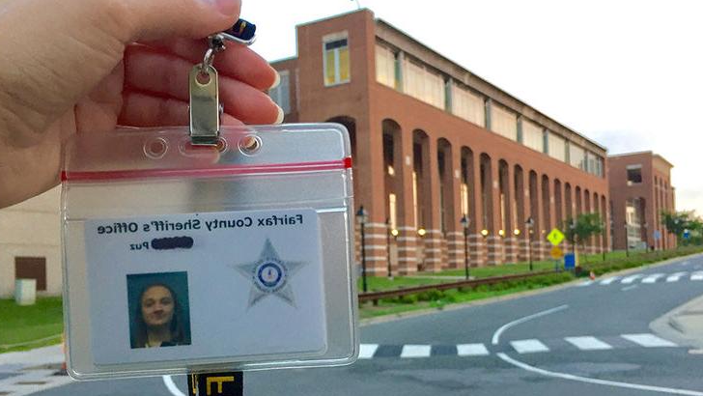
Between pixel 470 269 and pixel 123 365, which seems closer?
pixel 123 365

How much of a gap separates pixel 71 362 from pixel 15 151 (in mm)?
467

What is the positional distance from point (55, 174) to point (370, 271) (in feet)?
178

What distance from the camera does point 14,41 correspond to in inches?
54.1

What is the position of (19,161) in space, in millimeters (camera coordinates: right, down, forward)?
(-672, -73, 1588)

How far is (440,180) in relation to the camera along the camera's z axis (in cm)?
7553

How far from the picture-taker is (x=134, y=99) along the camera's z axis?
1.79m

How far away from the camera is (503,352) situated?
16.3 m

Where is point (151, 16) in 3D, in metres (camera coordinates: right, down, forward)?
(-0.36, -0.33, 1.41)

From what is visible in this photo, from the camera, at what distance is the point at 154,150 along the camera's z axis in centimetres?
142

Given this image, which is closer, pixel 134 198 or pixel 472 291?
pixel 134 198

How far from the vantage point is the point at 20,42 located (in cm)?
138

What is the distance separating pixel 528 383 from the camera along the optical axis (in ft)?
39.2

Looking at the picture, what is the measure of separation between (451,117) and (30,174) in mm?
69559

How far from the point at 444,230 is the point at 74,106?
2809 inches

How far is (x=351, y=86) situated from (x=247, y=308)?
5482 cm

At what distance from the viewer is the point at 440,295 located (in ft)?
116

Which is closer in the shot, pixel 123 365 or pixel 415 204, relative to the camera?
pixel 123 365

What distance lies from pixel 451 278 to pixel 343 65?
55.8 feet

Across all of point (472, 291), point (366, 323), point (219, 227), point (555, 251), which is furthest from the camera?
point (555, 251)

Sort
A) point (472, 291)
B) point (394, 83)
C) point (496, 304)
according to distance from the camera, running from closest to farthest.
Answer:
point (496, 304), point (472, 291), point (394, 83)

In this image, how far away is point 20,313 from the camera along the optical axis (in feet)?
91.3

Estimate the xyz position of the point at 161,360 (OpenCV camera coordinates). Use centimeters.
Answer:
(-33, 28, 137)
